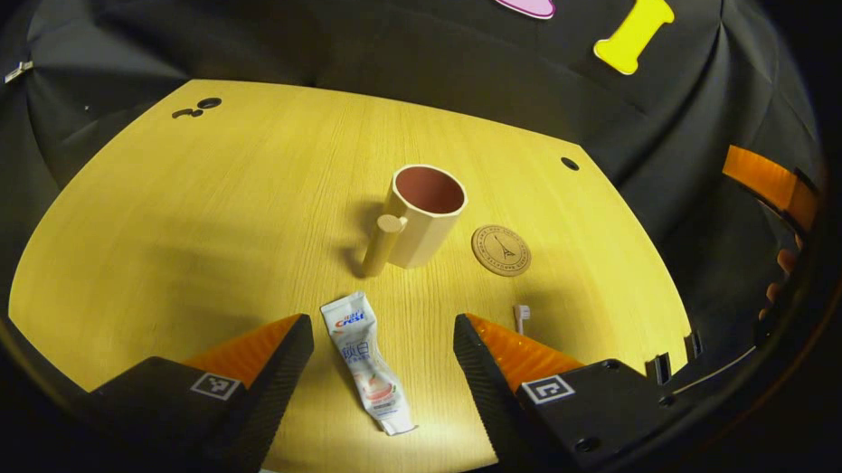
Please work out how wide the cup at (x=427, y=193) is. 0.067 m
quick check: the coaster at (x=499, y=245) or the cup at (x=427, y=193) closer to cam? The cup
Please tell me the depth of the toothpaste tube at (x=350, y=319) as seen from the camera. 0.242 m
